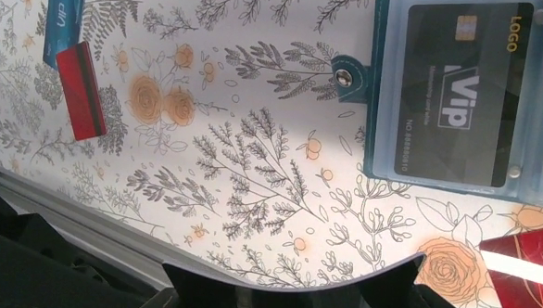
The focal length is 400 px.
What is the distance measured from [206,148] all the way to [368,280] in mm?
236

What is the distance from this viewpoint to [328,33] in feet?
0.777

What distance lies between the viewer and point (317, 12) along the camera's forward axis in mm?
239

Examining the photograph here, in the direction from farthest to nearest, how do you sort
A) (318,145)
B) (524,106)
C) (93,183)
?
(93,183) → (318,145) → (524,106)

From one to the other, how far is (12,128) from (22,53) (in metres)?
0.094

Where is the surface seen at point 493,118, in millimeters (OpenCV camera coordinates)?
(105, -17, 183)

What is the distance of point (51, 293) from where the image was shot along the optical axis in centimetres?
10.3

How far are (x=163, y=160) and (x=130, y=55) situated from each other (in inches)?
3.63

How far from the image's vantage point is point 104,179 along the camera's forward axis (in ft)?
1.273

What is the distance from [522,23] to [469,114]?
0.045 metres

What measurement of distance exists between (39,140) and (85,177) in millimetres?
87

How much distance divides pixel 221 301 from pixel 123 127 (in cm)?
30.0

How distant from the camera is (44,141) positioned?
438 mm

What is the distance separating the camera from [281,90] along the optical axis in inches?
10.29

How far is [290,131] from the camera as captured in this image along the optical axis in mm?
262

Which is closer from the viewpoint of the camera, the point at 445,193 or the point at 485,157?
the point at 485,157

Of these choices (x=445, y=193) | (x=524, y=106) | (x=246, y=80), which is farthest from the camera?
(x=246, y=80)

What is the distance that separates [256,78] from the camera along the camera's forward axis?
0.271 m

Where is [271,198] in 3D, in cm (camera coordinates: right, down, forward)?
(0.0, 3.1, 27.9)

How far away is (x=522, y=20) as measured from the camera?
17.2cm

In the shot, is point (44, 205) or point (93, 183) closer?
point (93, 183)

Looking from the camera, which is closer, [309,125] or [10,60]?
[309,125]

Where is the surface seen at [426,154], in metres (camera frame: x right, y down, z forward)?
(0.080, 0.000, 0.200)
